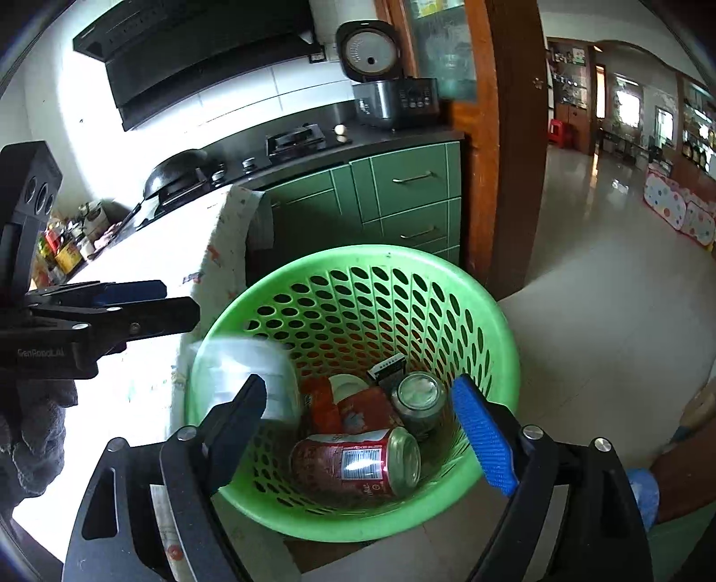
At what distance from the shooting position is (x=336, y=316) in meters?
0.345

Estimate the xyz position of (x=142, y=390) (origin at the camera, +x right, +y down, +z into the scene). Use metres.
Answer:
(-0.195, 0.078, 0.185)

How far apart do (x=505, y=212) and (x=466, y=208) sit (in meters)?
0.164

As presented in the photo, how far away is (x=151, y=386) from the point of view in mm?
188

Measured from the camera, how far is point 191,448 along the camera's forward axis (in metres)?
0.061

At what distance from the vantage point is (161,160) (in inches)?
34.95

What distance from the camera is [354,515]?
0.429 feet

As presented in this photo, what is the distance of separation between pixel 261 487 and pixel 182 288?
24.4 cm

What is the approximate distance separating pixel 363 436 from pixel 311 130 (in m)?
0.952

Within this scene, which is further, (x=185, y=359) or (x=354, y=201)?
(x=354, y=201)

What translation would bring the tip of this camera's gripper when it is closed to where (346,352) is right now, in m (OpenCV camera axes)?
(-0.016, 0.031, 0.256)

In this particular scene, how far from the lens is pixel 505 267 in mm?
1039

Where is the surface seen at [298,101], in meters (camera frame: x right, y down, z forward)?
(-0.257, -0.890, 0.951)

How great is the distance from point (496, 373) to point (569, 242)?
6.045ft

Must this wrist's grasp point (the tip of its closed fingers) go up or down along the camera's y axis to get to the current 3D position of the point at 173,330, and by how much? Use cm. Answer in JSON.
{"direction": "up", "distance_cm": 2.3}

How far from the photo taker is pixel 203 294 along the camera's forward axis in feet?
0.965

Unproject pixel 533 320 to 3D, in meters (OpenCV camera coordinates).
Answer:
(0.799, 0.072, 1.065)

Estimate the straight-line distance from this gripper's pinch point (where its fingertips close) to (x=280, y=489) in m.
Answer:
0.133

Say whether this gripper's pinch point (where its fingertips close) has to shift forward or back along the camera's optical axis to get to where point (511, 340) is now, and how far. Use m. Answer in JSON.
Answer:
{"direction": "forward", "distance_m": 0.052}

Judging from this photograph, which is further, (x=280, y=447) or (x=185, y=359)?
(x=280, y=447)

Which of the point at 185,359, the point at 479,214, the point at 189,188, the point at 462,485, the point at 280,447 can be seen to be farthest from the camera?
the point at 479,214

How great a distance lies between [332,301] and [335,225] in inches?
22.04

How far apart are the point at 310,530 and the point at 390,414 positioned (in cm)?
17.7

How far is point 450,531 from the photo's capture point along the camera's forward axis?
1.914ft

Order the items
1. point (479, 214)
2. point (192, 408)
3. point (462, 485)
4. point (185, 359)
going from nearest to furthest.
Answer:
point (462, 485) < point (192, 408) < point (185, 359) < point (479, 214)

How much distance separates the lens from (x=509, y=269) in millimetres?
1060

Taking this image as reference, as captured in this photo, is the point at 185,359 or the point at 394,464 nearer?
the point at 394,464
